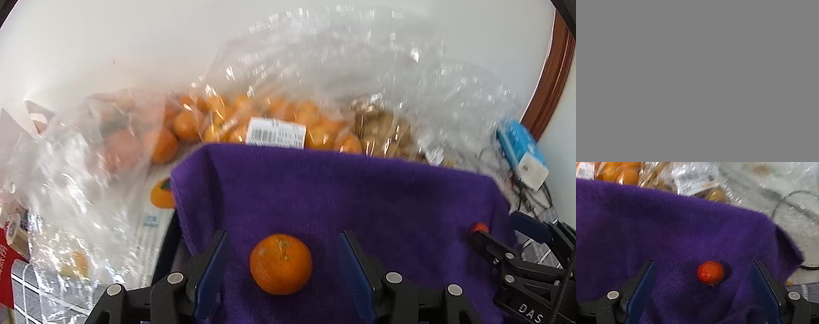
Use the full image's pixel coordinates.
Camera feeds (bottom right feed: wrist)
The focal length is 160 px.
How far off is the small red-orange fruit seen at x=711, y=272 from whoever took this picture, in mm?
133 mm.
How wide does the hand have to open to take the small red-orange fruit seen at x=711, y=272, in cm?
2.4 cm.
